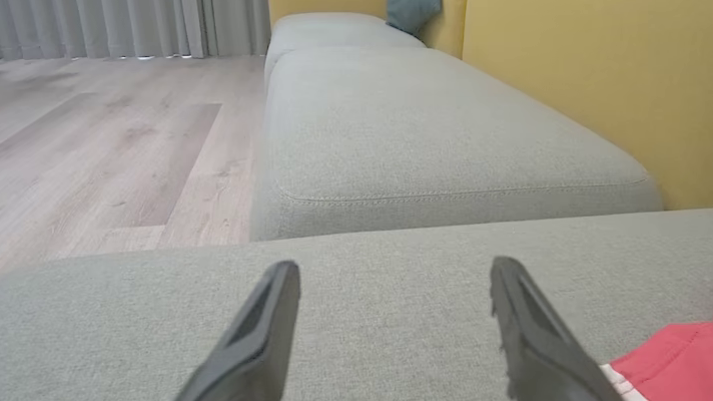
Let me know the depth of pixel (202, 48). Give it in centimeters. 353.5 cm
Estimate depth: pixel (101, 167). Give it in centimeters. 161.2 cm
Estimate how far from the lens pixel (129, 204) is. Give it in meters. 1.373 m
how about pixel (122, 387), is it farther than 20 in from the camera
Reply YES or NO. NO
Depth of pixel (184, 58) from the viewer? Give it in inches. 136.7 in
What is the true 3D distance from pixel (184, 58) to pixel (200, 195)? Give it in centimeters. 238.5 cm
